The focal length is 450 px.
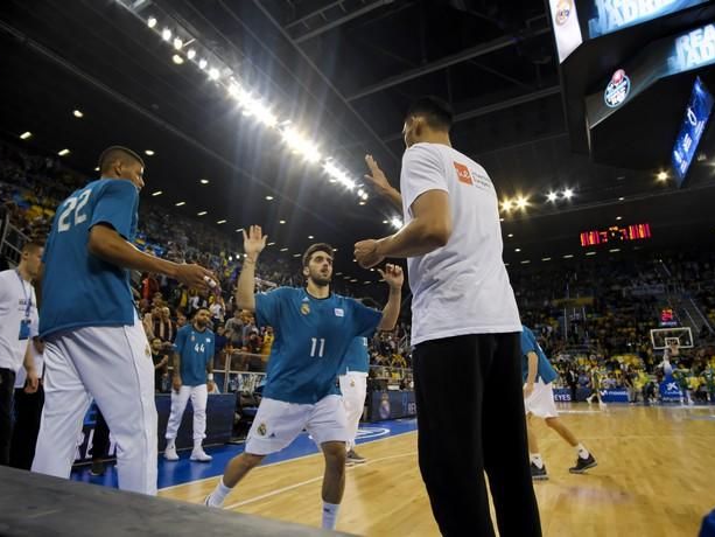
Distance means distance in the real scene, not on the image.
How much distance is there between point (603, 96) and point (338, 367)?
7.23 metres

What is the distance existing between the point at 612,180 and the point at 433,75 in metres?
11.1

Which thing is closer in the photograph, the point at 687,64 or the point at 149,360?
the point at 149,360

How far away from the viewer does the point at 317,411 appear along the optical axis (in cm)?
324

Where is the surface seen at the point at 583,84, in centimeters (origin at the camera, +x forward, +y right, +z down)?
(789, 390, -317)

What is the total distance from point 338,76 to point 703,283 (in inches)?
1108

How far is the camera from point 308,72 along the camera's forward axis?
11021 millimetres

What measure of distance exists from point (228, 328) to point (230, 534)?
37.2ft

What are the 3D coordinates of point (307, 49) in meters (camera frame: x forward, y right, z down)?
(10.30, -1.15, -5.01)

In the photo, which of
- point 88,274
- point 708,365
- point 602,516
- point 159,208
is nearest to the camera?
point 88,274

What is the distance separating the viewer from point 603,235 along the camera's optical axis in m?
24.4

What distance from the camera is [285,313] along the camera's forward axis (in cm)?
354

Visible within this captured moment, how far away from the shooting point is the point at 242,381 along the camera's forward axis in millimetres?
10172

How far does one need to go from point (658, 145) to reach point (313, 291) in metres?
7.87

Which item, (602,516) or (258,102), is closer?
(602,516)

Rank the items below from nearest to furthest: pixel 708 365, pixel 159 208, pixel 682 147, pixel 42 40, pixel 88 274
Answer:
pixel 88 274, pixel 682 147, pixel 42 40, pixel 159 208, pixel 708 365

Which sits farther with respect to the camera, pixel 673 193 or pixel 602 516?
pixel 673 193

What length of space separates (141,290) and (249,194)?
728 cm

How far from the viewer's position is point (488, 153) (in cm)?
1549

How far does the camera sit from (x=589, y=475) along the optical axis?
568 cm

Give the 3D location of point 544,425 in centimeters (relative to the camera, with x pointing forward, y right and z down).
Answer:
(1287, 526, 443)

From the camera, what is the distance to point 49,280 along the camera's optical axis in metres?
2.14

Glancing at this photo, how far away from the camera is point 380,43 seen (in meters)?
11.0
